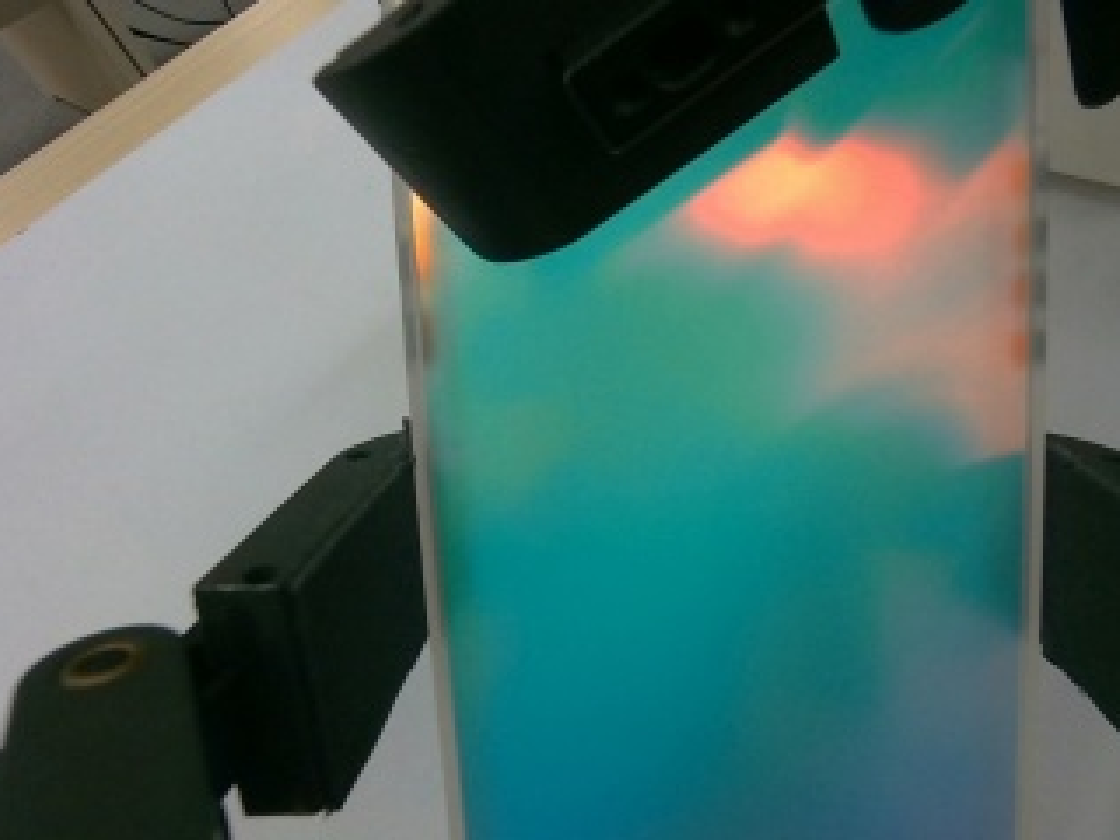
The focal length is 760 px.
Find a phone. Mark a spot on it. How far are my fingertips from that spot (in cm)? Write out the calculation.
Where the fingertips would meet: pixel (726, 471), depth ≈ 11.4 cm
Phone: pixel (719, 180), depth ≈ 7.2 cm
Ahead = object depth - fingertip depth = 7.2 - 11.4 = -4.2 cm
Right of the fingertips ≈ -0.4 cm
Down from the fingertips ≈ -3.0 cm
Distance = sqrt(ahead^2 + right^2 + down^2) = sqrt((-4.2)^2 + (-0.4)^2 + (-3.0)^2) = 5.2 cm
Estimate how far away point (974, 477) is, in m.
0.077
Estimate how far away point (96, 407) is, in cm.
24.9
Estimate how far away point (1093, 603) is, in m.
0.079
